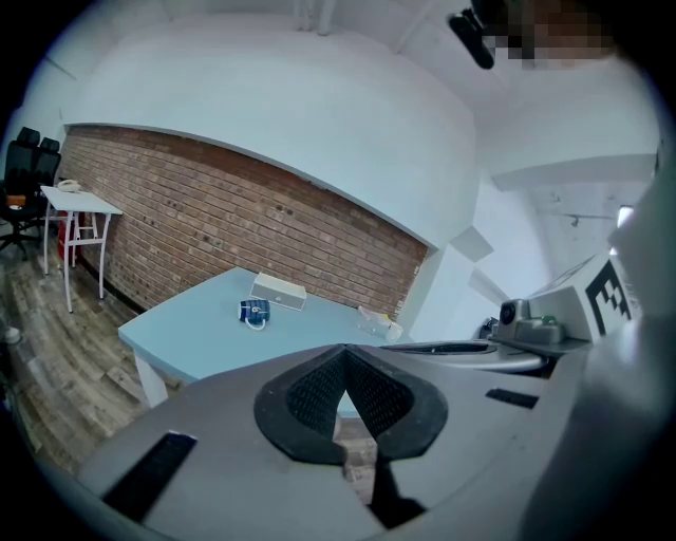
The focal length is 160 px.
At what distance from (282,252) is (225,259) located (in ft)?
1.217

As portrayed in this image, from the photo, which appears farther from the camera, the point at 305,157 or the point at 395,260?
the point at 395,260

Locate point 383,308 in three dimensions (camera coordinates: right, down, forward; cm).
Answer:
(33.6, 30.7, 119.4)

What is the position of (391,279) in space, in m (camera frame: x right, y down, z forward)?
(0.382, 0.082, 1.167)

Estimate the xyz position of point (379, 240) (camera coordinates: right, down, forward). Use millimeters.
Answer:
(275, -200, 1093)

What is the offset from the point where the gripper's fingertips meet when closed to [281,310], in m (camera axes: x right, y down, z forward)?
(-0.261, 0.124, 0.534)

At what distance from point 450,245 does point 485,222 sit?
1.035ft

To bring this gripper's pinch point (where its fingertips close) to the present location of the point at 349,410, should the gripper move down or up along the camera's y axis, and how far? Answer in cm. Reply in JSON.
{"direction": "down", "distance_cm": 26.8}

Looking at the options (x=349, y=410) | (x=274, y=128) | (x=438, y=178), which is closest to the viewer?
(x=349, y=410)

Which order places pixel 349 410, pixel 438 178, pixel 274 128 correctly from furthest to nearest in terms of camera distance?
1. pixel 438 178
2. pixel 274 128
3. pixel 349 410

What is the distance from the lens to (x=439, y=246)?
1065mm

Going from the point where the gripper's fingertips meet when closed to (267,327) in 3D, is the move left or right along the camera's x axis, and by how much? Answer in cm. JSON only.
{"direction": "left", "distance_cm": 25.3}

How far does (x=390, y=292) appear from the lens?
1183 millimetres

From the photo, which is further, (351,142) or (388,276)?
(388,276)

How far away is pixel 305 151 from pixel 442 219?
3.343ft

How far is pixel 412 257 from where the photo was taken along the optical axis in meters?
1.183

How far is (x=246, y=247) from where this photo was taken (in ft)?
2.924

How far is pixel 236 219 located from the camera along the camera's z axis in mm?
847

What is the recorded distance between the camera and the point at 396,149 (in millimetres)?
862

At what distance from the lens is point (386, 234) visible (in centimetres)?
109.7

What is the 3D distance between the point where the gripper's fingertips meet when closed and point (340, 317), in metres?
0.764

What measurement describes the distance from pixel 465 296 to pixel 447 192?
1.059 metres

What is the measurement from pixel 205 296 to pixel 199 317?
13.4 centimetres

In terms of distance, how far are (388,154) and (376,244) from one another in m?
0.602

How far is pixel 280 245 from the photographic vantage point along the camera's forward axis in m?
0.942

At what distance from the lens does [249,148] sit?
679 mm

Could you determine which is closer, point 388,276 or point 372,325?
point 372,325
